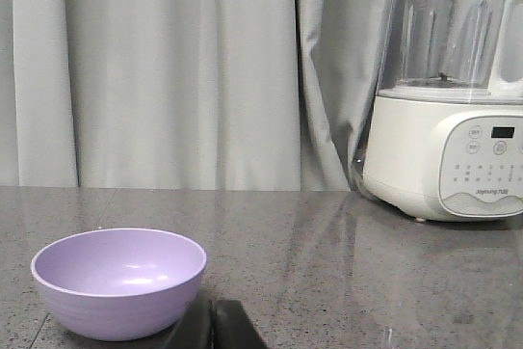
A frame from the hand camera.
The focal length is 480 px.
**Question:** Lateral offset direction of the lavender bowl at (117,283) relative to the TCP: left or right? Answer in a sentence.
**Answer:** With respect to the fingers, the lavender bowl at (117,283) is located on the left.

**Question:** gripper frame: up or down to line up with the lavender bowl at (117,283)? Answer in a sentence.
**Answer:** In the gripper's frame, pointing straight at the lavender bowl at (117,283) requires the gripper to move down.

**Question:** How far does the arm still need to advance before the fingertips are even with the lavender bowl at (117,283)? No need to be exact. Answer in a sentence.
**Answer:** Measured along the approach axis, the fingertips are short of the lavender bowl at (117,283) by 277 mm.

